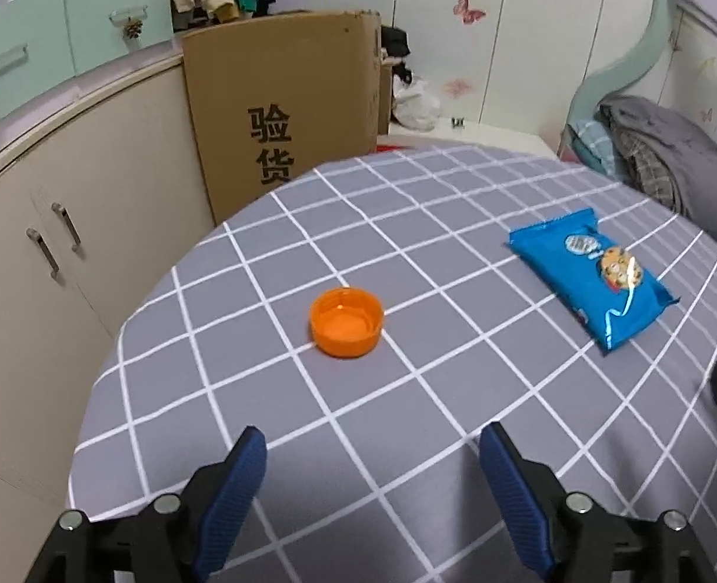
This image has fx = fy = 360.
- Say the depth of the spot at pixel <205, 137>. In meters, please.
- 0.826 meters
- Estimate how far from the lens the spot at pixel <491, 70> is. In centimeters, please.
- 118.3 centimeters
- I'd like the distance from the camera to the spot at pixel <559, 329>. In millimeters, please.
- 157 millimeters
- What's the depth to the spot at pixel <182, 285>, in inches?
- 7.0 inches
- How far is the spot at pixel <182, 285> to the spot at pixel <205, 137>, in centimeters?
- 82.3 centimeters
